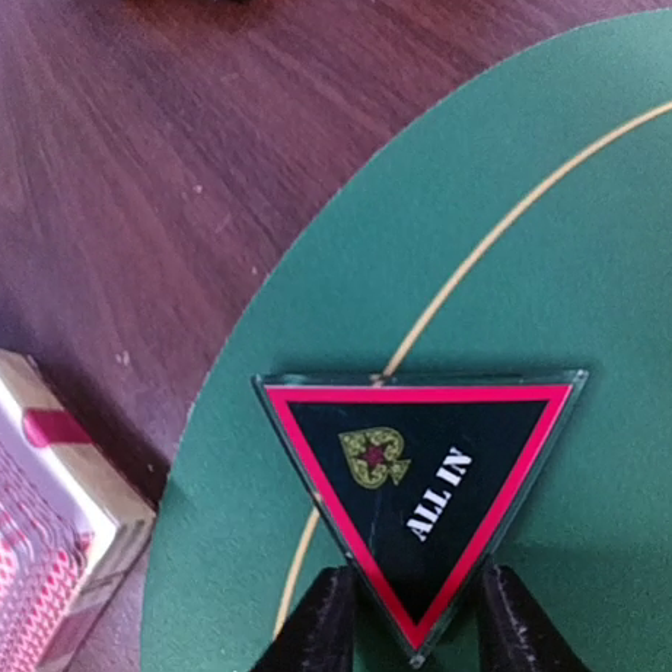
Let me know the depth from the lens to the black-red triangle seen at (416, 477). 3.6 in
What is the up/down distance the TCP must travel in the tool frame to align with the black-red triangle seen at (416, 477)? Up by 1.0 in
